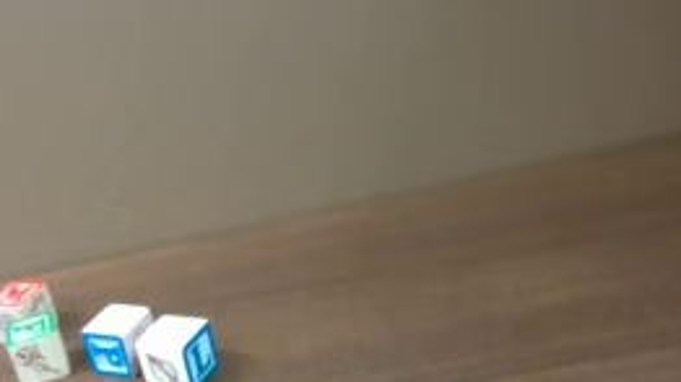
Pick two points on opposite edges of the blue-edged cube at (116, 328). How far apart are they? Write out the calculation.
Physical size ≈ 4.1 cm
Opposite edges: (106, 372), (123, 304)
Size in pixels = sqrt((123 - 106)^2 + (372 - 304)^2) = 70 px
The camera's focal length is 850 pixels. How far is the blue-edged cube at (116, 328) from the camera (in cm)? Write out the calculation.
Distance from the camera = focal length * physical size / size in pixels = 850 * 4.1 / 70 = 49.8 cm
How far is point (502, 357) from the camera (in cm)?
42.9
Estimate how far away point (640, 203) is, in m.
0.547
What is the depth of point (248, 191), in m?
0.630
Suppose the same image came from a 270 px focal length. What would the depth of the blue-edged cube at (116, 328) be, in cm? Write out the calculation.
Distance from the camera = focal length * physical size / size in pixels = 270 * 4.1 / 70 = 15.8 cm
